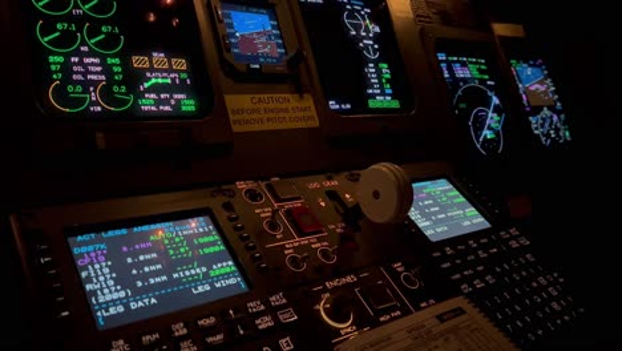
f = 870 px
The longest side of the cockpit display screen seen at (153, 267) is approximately 11 cm.
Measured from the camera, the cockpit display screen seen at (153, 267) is 60 cm away.
